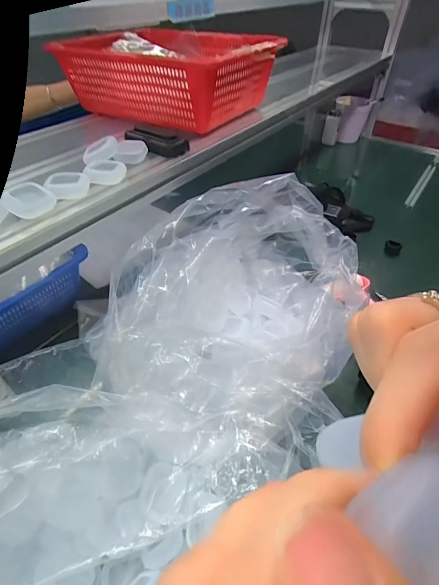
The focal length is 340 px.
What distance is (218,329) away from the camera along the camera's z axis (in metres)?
0.47

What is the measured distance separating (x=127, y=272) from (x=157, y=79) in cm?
35.6

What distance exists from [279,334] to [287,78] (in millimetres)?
797

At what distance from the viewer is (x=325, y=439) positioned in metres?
0.13

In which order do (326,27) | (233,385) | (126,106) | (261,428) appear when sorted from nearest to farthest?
(261,428) < (233,385) < (126,106) < (326,27)

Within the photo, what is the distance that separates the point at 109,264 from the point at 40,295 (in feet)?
0.74

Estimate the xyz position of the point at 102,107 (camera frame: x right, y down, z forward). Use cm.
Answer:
(-22.8, -36.2, 66.1)

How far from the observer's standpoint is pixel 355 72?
1029mm

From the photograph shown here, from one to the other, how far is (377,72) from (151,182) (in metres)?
1.13

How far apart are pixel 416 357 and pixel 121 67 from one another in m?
0.65

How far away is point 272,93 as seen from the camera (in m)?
0.98

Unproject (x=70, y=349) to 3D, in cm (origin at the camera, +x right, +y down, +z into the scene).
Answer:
(-13.6, 5.2, 30.9)

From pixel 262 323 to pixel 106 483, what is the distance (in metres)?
0.28

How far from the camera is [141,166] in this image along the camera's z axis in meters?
0.50

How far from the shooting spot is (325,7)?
1065 mm

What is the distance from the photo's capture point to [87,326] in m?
0.67

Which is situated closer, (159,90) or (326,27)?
(159,90)

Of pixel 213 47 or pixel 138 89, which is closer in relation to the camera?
pixel 138 89

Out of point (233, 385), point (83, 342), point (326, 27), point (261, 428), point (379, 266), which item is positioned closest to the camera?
point (83, 342)

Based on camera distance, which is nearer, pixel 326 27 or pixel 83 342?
pixel 83 342

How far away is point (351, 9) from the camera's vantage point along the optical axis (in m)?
1.21

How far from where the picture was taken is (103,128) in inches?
26.47

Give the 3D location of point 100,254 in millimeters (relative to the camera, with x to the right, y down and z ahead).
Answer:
(-286, -91, 814)
